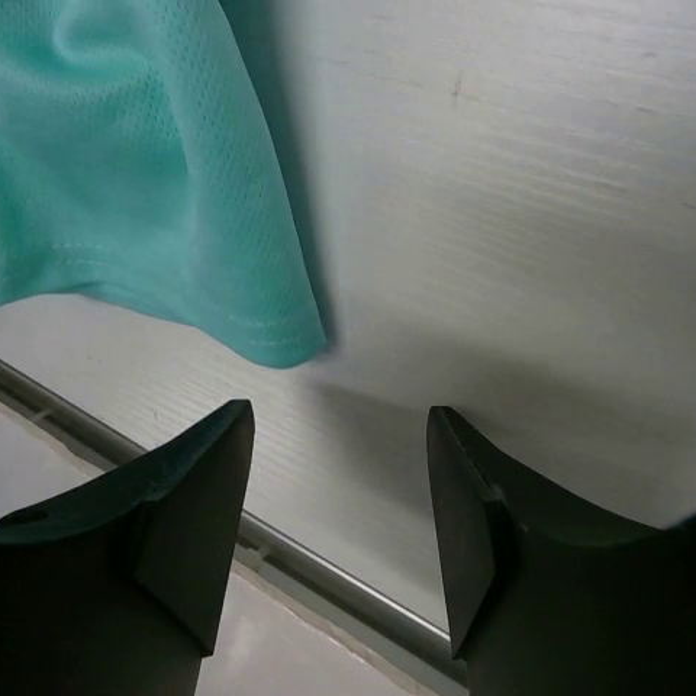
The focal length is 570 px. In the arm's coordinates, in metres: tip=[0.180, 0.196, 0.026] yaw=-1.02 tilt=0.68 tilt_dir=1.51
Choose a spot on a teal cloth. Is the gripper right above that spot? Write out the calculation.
Teal cloth: at (87, 152)
Spot straight below the gripper: (373, 390)
Error right in the picture ≈ -0.078 m
Error up in the picture ≈ 0.061 m
Picture right, in the arm's axes = (cos(yaw), sin(yaw)) = (cos(-1.02), sin(-1.02)) = (0.523, -0.852)
Picture up, in the arm's axes = (-sin(yaw), cos(yaw)) = (0.852, 0.523)
Move = error right × picture right + error up × picture up = -0.078 × (0.523, -0.852) + 0.061 × (0.852, 0.523) = (0.011, 0.098) m
New position = tip + move = (0.180, 0.196) + (0.011, 0.098) = (0.191, 0.294) m
Length of the move = √(0.011² + 0.098²) = 0.099 m
Lined up (within 0.02 m)? 0.099 ≥ 0.02, so no
